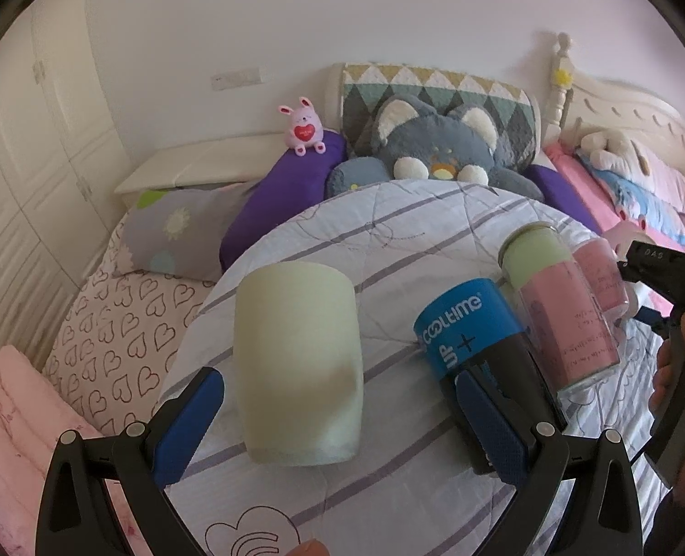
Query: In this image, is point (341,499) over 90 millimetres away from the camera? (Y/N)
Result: Y.
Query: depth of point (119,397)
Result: 562 millimetres.
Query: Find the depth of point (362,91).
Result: 764 millimetres.
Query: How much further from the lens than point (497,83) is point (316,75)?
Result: 199 millimetres.
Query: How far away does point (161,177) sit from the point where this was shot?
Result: 1023 millimetres.
